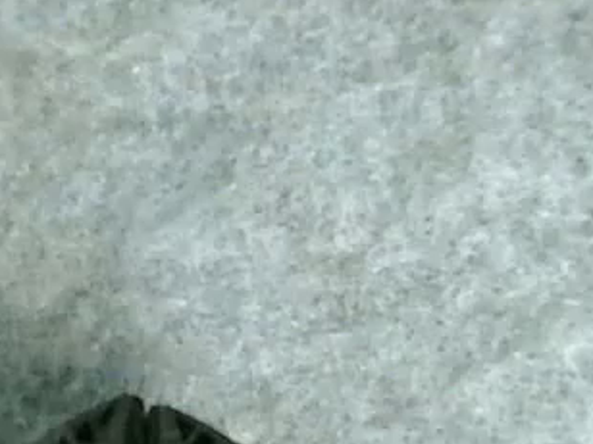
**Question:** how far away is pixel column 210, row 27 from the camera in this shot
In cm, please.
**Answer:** 14.5cm

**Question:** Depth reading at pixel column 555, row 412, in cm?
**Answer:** 13.9cm

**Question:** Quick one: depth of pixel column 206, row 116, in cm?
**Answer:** 14.2cm

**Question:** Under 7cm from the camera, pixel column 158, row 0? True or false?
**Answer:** false

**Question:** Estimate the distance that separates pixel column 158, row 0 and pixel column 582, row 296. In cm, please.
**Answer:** 8.4cm

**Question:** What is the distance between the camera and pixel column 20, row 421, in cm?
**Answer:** 13.1cm

